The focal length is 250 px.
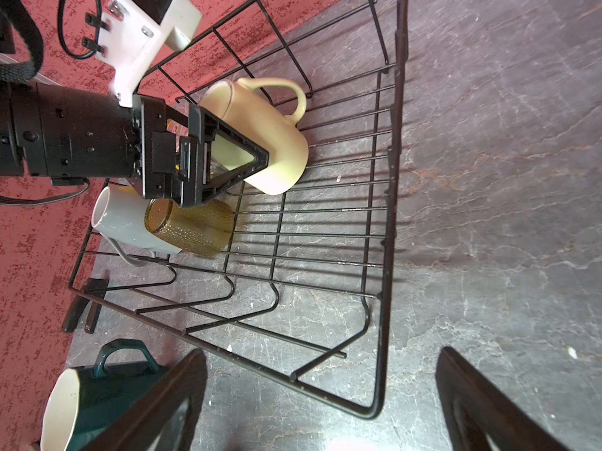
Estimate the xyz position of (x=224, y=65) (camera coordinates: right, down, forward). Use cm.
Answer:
(-16.0, -31.7, 54.5)

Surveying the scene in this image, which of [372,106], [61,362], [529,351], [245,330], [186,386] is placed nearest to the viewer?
[186,386]

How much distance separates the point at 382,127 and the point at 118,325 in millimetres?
565

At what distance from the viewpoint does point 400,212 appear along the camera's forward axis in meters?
0.245

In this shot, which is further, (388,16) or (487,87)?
(388,16)

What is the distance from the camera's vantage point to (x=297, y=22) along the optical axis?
443mm

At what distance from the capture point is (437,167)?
0.235 meters

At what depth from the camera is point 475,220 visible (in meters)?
0.206

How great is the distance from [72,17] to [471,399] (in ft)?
2.425

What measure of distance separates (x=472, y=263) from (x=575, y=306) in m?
0.064

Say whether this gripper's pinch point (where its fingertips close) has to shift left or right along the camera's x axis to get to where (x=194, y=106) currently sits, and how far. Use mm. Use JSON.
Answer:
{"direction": "left", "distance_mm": 80}

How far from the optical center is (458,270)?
0.672ft

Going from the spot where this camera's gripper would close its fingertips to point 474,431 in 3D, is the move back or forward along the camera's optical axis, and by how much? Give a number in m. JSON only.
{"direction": "back", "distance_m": 0.017}

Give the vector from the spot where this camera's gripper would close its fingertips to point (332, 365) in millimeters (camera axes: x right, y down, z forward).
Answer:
(25, 78, 152)

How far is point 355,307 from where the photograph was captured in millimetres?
248

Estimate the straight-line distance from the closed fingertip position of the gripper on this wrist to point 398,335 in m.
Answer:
0.153

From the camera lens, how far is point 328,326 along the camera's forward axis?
26.0 cm

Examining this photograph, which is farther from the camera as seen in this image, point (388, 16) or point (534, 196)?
point (388, 16)

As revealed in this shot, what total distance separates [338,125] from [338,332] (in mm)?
227

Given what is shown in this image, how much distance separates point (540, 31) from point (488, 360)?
0.270 metres

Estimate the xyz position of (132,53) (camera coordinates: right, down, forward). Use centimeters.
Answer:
(-12.0, -11.5, 18.8)

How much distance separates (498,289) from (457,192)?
8.2 cm

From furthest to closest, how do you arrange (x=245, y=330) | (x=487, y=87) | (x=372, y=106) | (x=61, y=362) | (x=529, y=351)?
(x=61, y=362) > (x=245, y=330) > (x=372, y=106) > (x=487, y=87) > (x=529, y=351)

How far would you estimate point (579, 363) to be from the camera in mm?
153

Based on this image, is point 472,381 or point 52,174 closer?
point 472,381

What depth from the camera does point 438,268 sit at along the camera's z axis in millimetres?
214

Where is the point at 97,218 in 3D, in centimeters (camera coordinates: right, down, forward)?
(-26.5, -0.8, 35.0)
